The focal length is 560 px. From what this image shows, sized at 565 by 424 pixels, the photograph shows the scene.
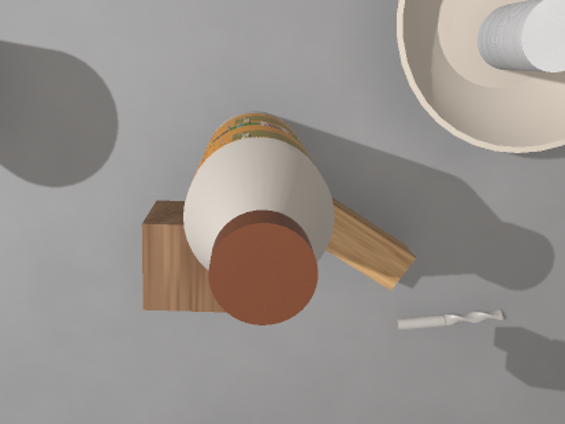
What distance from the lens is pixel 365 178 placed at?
33.1 centimetres

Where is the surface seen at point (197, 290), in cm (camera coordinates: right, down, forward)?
(-4.5, 4.1, 29.2)

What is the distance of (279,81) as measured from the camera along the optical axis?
0.31 m

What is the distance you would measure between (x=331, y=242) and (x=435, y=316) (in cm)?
9.2

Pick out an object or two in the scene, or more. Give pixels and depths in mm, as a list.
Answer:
- bowl (530, 99): 313 mm
- block (368, 248): 317 mm
- cylinder (538, 34): 261 mm
- bottle (259, 244): 149 mm
- cube (173, 264): 287 mm

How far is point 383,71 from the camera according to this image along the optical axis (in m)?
0.32

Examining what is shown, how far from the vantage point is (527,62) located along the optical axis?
267 mm

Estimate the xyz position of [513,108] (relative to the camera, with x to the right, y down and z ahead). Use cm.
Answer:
(12.7, -5.7, 31.2)

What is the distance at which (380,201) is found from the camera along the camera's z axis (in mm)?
335

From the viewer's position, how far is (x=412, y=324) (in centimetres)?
35.1

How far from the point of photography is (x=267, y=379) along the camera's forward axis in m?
0.36

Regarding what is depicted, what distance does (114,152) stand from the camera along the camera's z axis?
31.7 centimetres

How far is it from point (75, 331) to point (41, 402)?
0.06 m
